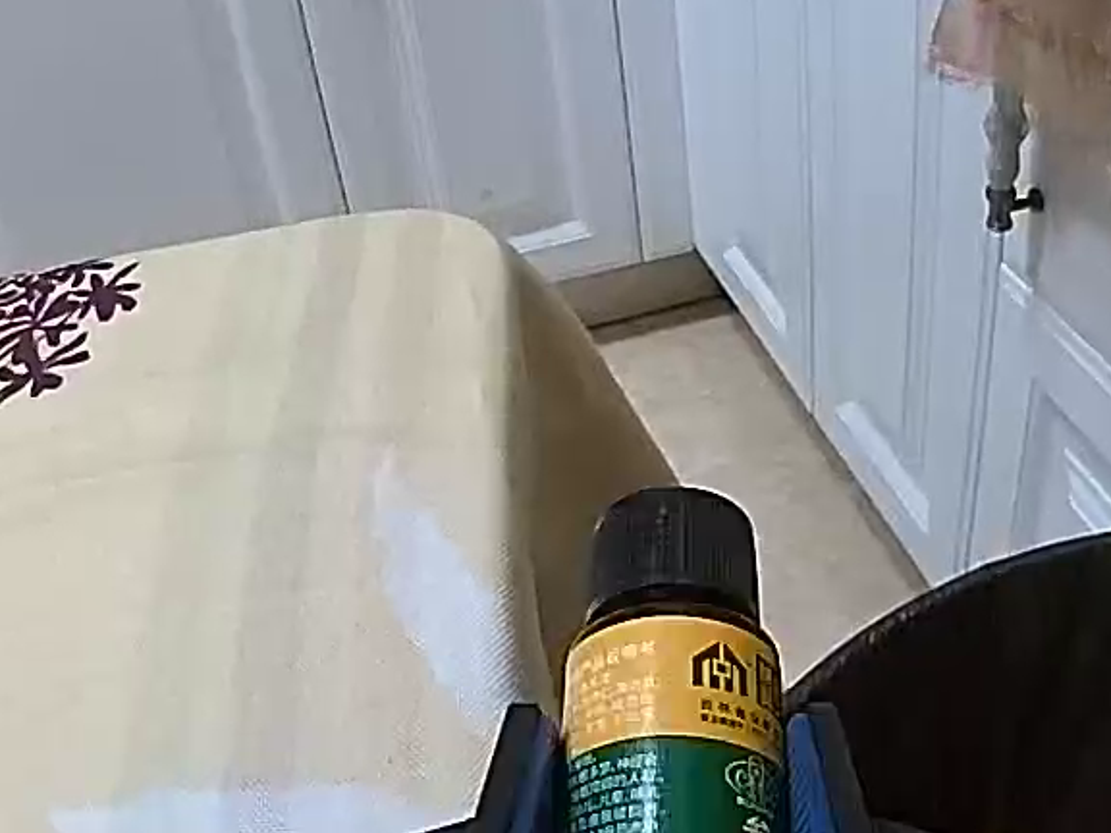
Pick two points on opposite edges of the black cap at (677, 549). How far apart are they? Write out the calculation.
Real size ≈ 1.8 cm
Edge pixels: (592, 546), (754, 552)
Size in the image = √((754 - 592)² + (552 - 546)²) = 162 px
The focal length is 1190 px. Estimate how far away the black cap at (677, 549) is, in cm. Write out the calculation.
Depth = focal length × real size / size in the image = 1190 × 1.8 / 162 = 13.2 cm
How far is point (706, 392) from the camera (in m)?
1.196
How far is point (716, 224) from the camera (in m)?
1.196
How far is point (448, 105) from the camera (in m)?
1.101
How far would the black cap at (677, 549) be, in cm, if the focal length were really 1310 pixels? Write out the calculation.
Depth = focal length × real size / size in the image = 1310 × 1.8 / 162 = 14.6 cm
